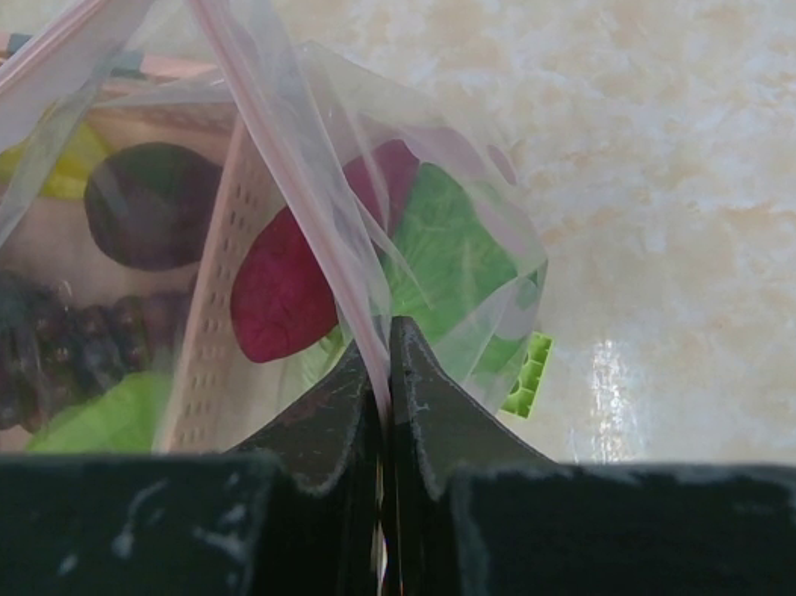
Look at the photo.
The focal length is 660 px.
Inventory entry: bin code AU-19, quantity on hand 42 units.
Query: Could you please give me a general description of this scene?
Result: A dark two-fingered gripper reaches in from the bottom and appears to be holding a clear plastic bag over a pale, marble-like surface. Through the bag, red and green items can be seen, and to the left is a pinkish container with holes in its side. The container holds a dark round item, something yellow, a dark cluster that looks like grapes, and something bright green.
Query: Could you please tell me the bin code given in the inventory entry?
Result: The bin code is AU-19.
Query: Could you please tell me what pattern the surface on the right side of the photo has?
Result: Marble-like, cream and tan mottling
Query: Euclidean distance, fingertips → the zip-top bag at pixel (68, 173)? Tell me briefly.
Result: 0.303 meters away.
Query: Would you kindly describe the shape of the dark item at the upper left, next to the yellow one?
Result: It is a rounded, slightly oval shape.
